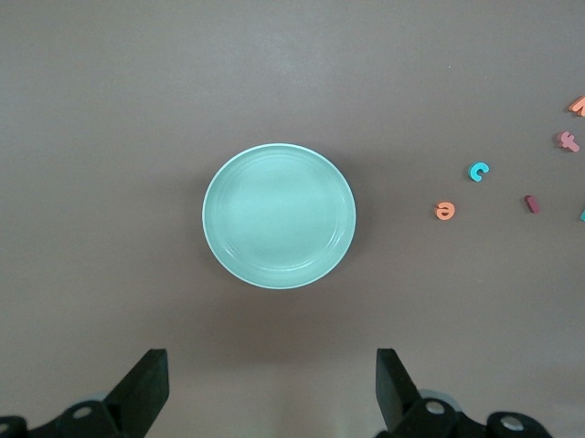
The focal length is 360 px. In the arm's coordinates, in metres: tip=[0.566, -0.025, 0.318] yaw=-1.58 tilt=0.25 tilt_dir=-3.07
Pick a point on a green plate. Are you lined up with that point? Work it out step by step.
Green plate: at (279, 205)
Spot straight below the gripper: (281, 188)
Offset right in the image ≈ -0.004 m
Offset up in the image ≈ -0.023 m
Image right, in the arm's axes = (cos(yaw), sin(yaw)) = (cos(-1.58), sin(-1.58)) = (-0.009, -1.000)
Image up, in the arm's axes = (-sin(yaw), cos(yaw)) = (1.000, -0.009)
Move = offset right × image right + offset up × image up = -0.004 × (-0.009, -1.000) + (-0.023) × (1.000, -0.009) = (-0.023, 0.004) m
New position = tip + move = (0.566, -0.025) + (-0.023, 0.004) = (0.543, -0.021) m
Distance to move = √((-0.023)² + 0.004²) = 0.023 m
Lined up (within 0.02 m)? 0.023 ≥ 0.02, so no
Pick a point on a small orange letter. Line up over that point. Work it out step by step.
Small orange letter: at (445, 209)
Spot straight below the gripper: (281, 188)
Offset right in the image ≈ 0.222 m
Offset up in the image ≈ -0.034 m
Image right, in the arm's axes = (cos(yaw), sin(yaw)) = (cos(-1.58), sin(-1.58)) = (-0.009, -1.000)
Image up, in the arm's axes = (-sin(yaw), cos(yaw)) = (1.000, -0.009)
Move = offset right × image right + offset up × image up = 0.222 × (-0.009, -1.000) + (-0.034) × (1.000, -0.009) = (-0.036, -0.222) m
New position = tip + move = (0.566, -0.025) + (-0.036, -0.222) = (0.530, -0.247) m
Distance to move = √((-0.036)² + (-0.222)²) = 0.225 m
Lined up to begin with (within 0.02 m)? 0.225 ≥ 0.02, so no
